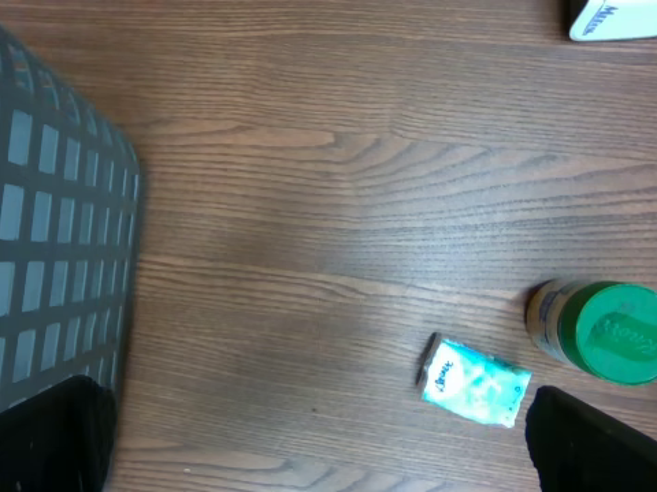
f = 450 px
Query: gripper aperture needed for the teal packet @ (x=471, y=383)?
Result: About 2.0 in.
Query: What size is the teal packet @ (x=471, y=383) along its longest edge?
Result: About 3.0 in.
